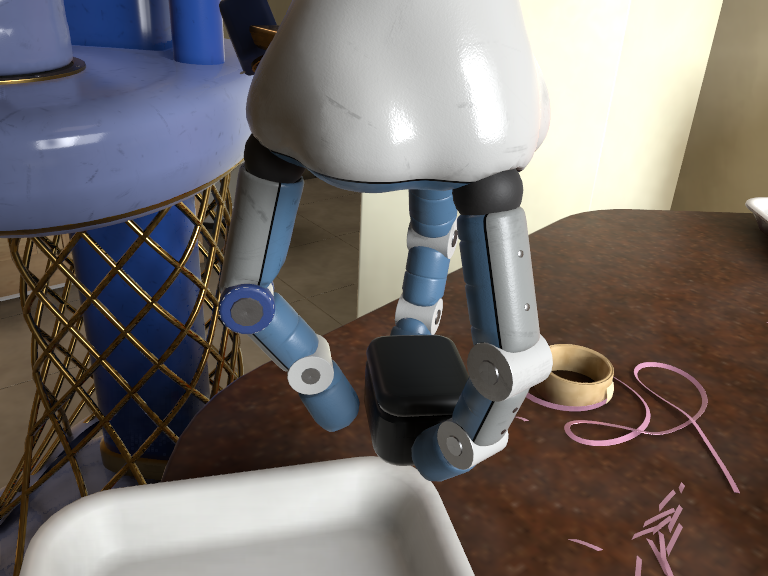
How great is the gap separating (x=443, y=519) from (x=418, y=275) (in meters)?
0.10

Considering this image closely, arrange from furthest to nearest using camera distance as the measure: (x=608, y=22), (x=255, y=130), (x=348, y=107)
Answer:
1. (x=608, y=22)
2. (x=255, y=130)
3. (x=348, y=107)

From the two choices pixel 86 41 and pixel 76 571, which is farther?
pixel 86 41

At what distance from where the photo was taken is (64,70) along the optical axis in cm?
61.6

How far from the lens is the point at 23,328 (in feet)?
6.29

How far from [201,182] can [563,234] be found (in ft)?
1.12

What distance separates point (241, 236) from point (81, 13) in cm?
68.7

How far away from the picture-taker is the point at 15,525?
0.97 meters

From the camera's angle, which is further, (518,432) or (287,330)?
(518,432)

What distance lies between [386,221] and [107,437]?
28.55 inches

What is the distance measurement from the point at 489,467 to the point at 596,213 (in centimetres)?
41.8

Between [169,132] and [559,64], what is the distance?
0.99 metres

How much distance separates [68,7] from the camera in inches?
29.98

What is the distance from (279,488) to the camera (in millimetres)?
305

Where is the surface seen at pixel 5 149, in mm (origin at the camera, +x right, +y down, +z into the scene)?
(-271, -99, 493)

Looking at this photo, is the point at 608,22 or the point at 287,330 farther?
the point at 608,22

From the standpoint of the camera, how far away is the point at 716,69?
1.76 meters

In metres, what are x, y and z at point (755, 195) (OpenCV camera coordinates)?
(0.952, -0.237, 1.762)

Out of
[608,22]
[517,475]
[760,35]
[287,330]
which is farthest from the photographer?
[760,35]

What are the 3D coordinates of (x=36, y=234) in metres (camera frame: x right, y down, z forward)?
(-0.279, -0.043, 0.551)

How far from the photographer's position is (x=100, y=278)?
0.92 metres

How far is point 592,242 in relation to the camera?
0.63m

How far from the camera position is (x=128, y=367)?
97.6 cm
